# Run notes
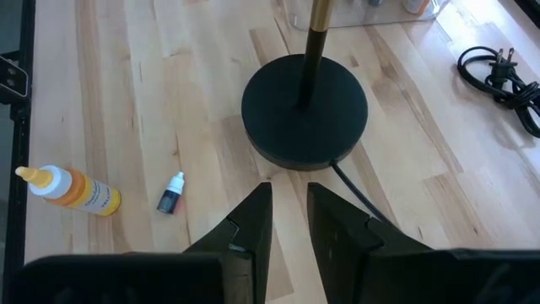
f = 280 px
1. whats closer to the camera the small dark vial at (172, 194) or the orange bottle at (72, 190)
Of the small dark vial at (172, 194) and the orange bottle at (72, 190), the camera is closer to the orange bottle.
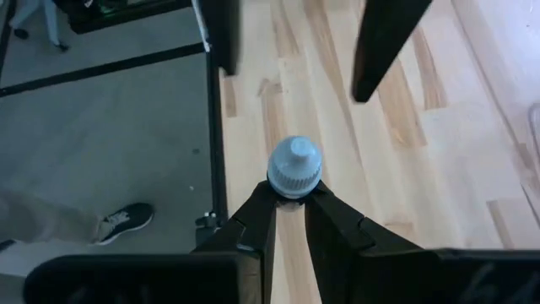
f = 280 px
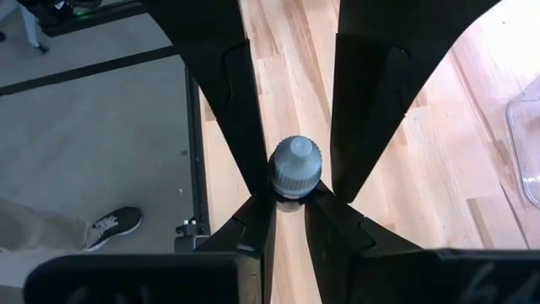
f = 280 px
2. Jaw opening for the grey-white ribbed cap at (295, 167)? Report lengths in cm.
Edge to edge, the grey-white ribbed cap at (295, 167) spans 1.6 cm.
